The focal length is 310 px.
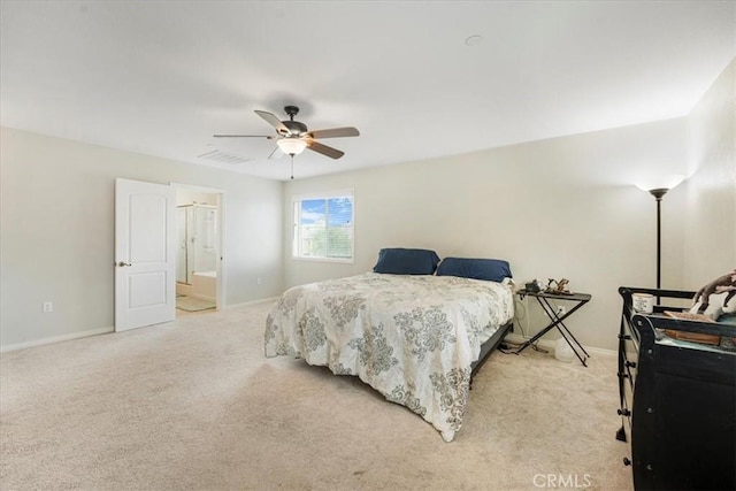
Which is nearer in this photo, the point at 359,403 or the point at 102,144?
the point at 359,403

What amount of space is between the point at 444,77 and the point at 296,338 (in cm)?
256

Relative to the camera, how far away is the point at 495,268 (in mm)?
3629

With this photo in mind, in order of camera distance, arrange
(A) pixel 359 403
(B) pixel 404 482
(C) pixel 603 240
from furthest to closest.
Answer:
(C) pixel 603 240, (A) pixel 359 403, (B) pixel 404 482

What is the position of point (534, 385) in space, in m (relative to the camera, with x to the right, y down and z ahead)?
(1.41, 1.19, 2.62)

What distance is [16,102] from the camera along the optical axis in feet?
9.00

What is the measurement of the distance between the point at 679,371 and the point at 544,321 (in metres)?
3.03

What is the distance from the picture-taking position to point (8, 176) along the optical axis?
3377 millimetres

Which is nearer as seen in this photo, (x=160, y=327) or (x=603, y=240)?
(x=603, y=240)

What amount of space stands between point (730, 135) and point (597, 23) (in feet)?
4.18

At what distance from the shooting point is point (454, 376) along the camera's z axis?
6.69ft

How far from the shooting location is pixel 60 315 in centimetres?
372

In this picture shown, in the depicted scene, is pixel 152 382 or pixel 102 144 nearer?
pixel 152 382

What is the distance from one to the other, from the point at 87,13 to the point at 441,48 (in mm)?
1984

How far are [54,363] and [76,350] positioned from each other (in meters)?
0.40

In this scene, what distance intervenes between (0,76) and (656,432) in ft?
13.9

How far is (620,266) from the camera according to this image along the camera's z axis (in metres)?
3.20

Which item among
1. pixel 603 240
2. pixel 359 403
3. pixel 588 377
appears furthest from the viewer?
pixel 603 240

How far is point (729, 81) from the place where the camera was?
81.7 inches

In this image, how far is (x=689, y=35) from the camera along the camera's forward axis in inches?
71.5

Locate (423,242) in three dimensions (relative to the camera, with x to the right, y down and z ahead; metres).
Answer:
(0.83, -0.05, 4.58)

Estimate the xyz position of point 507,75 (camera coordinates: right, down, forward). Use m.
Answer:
(1.02, -1.24, 2.26)

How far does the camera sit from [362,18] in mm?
1697
